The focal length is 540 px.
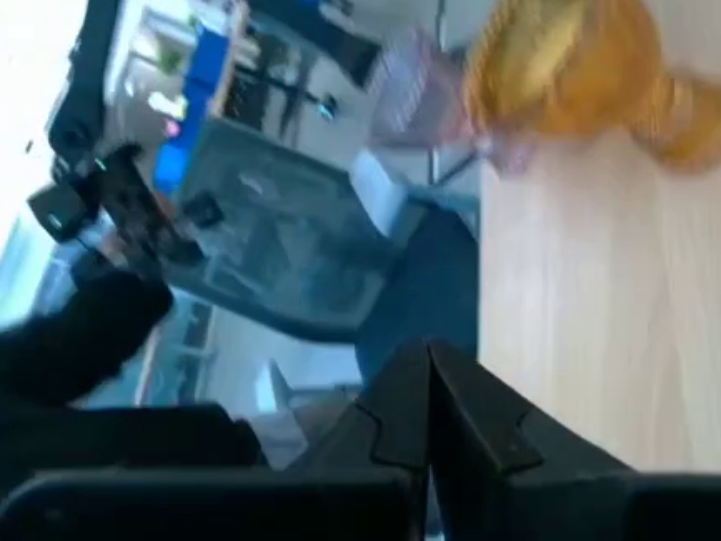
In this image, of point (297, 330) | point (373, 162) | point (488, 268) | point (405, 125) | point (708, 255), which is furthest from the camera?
point (297, 330)

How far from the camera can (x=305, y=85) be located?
3765mm

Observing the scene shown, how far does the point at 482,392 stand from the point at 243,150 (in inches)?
48.11

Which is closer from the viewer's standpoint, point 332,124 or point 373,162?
point 373,162

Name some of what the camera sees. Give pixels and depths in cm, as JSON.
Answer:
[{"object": "amber holder", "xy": [581, 55], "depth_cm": 17.3}]

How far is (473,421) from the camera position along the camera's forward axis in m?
0.070

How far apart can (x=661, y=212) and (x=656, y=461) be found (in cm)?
9.7

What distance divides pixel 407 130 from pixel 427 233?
3.566 feet

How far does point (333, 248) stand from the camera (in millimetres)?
1381

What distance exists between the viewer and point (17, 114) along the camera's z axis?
3.795 metres

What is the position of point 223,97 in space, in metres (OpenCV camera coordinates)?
(-0.881, -1.126, 3.534)

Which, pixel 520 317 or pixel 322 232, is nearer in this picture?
pixel 520 317

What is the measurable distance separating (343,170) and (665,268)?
1.090 meters

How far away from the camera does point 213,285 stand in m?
1.420

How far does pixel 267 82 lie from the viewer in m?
3.719

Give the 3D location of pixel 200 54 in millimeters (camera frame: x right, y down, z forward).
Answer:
(-1008, -1374, 3450)

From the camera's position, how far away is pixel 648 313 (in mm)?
207

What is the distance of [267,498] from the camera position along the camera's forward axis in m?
0.034
